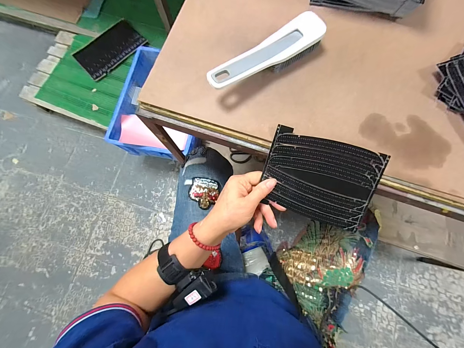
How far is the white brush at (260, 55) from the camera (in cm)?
29.6
